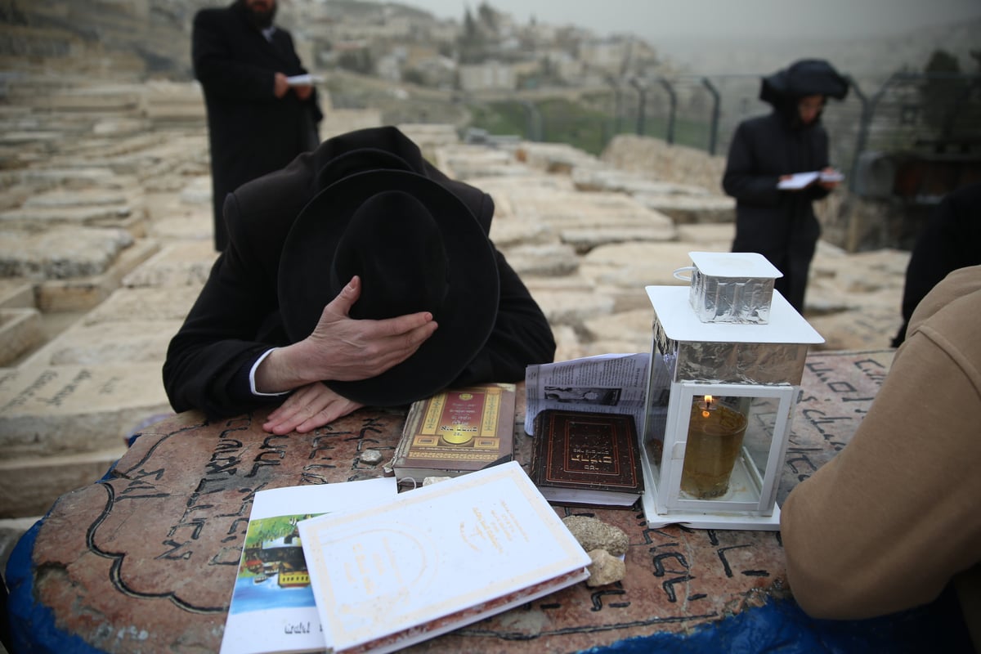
The open pamphlet at x=589, y=387 and the white lantern at x=720, y=395 differ in depth, and the closer of them is the white lantern.
The distance from the camera to the black coat sleeve at x=224, y=333 comes out to 1182 mm.
When the spot at x=696, y=476 and the spot at x=474, y=333 are compared by distance to the camera, the closer is the spot at x=696, y=476.
